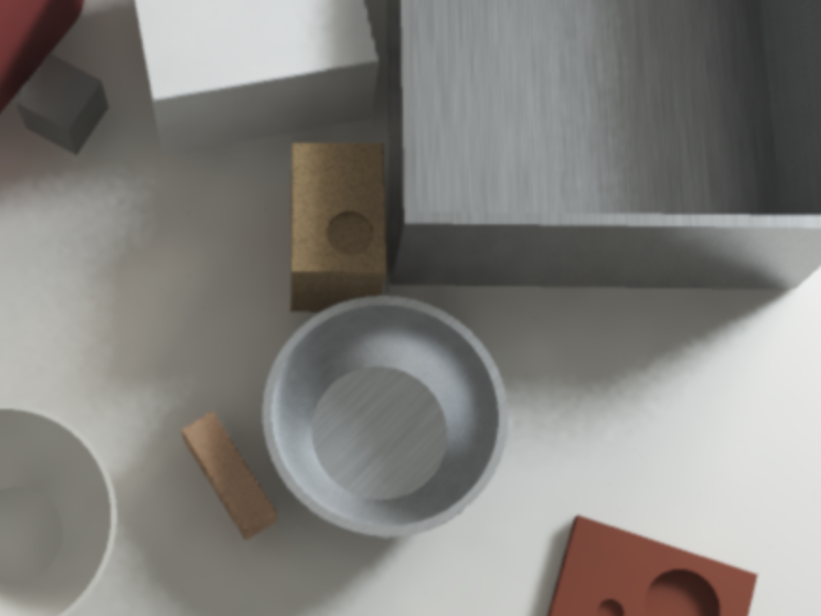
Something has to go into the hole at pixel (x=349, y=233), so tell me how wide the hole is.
Approximately 0.9 inches
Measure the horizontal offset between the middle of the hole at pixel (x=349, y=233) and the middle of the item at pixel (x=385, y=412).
Approximately 3.3 inches
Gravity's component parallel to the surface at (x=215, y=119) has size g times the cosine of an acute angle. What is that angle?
Approximately 0 deg
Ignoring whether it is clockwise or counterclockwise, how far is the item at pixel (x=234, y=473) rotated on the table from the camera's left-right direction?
Approximately 56 deg
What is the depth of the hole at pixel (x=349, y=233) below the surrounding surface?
Approximately 0.2 inches
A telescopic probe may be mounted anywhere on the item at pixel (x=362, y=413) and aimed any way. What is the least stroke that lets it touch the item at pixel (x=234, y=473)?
Approximately 0.4 inches
